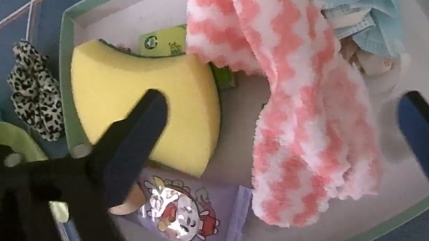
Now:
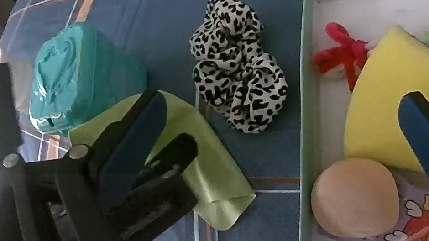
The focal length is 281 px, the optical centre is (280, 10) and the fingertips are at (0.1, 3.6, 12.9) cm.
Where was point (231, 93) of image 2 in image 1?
[35, 113]
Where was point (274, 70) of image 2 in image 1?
[51, 90]
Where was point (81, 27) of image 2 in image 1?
out of view
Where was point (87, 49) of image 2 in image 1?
out of view
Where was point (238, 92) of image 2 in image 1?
[36, 111]
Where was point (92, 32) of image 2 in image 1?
out of view
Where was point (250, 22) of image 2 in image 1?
[34, 56]
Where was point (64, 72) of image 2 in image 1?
out of view
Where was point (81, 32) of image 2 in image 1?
out of view
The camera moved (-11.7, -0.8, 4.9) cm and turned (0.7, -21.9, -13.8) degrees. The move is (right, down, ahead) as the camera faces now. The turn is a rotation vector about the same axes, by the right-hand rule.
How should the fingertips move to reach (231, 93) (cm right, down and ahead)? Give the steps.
In image 1: (35, 113)
Lens distortion: too large to triangulate
Depth by eye ~ 18.0 cm
Right of the camera ~ -3.2 cm
Down from the camera ~ 5.6 cm
Offset = (right, down, depth) - fingertips = (-3.2, 5.6, 18.0) - (0.1, 3.6, 12.9) = (-3.3, 2.0, 5.1) cm
Between the fingers? no
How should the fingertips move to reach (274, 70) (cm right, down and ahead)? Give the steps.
In image 1: (51, 90)
Lens distortion: too large to triangulate
Depth by eye ~ 17.4 cm
Right of the camera = (x - centre x) * depth / focal length = (274 - 280) * 17.4 / 281 = -0.4 cm
Down from the camera = (y - centre y) * depth / focal length = (70 - 10) * 17.4 / 281 = 3.7 cm
Offset = (right, down, depth) - fingertips = (-0.4, 3.7, 17.4) - (0.1, 3.6, 12.9) = (-0.5, 0.1, 4.5) cm
Between the fingers? no
